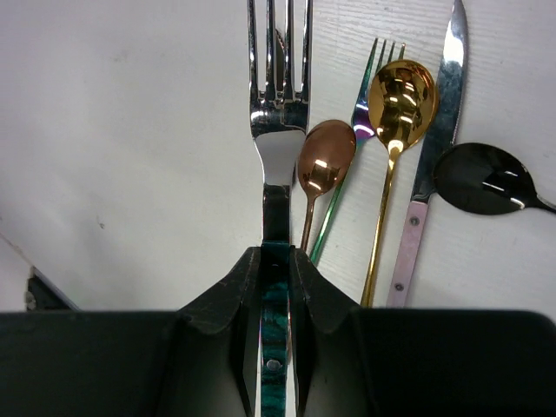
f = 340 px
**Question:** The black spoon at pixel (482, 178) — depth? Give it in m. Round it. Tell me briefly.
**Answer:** 0.19 metres or so.

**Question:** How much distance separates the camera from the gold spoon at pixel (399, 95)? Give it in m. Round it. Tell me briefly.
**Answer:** 0.19 metres, roughly.

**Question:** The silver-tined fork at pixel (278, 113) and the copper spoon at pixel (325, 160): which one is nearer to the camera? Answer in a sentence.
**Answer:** It's the silver-tined fork.

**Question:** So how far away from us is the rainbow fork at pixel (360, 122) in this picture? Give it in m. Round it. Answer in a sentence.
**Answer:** I'd say 0.23 metres.

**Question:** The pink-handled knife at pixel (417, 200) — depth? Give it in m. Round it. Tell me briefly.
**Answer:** Approximately 0.22 metres.

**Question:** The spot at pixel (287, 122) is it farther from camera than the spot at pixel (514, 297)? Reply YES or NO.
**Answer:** NO

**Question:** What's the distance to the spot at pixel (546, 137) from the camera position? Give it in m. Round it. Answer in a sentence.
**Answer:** The spot at pixel (546, 137) sits about 0.18 metres away.

